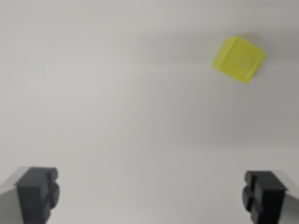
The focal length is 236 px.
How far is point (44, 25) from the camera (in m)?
0.401
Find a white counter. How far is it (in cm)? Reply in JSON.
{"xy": [117, 103], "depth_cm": 43.4}
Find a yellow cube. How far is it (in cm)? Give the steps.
Pixel: (237, 58)
Endpoints: (220, 48), (256, 69)
Size in pixels = sqrt((256 - 220)^2 + (69 - 48)^2) = 42 px
True size: about 6.4 cm
Distance from the camera = focal length * true size / size in pixels = 236 * 6.4 / 42 = 36.0 cm
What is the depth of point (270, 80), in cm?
42.3
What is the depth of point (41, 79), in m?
0.424
